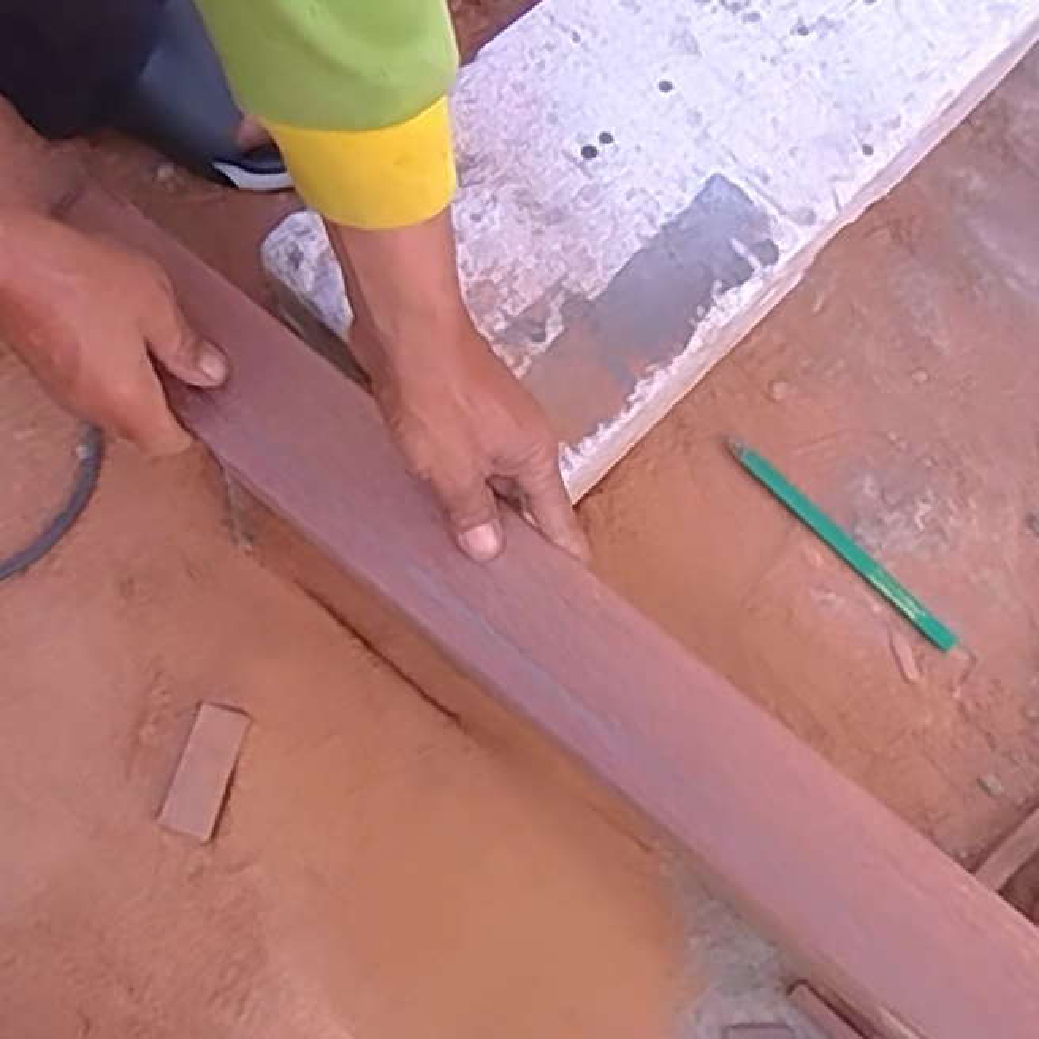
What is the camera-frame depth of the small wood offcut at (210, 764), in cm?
54.9
